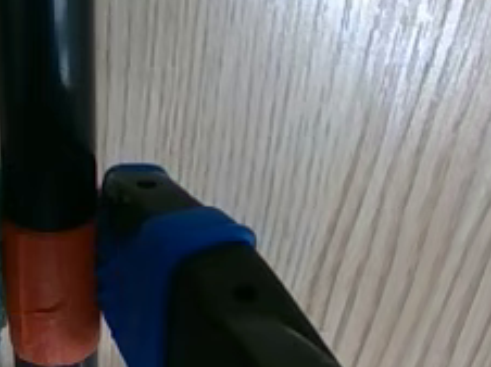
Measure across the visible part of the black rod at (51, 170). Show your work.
Real size ≈ 1.1 cm
Opposite edges: (1, 171), (96, 170)
Size in pixels = sqrt((96 - 1)^2 + (171 - 170)^2) = 95 px
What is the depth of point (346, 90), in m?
0.135
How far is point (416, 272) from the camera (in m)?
0.163
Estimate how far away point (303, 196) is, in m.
0.146
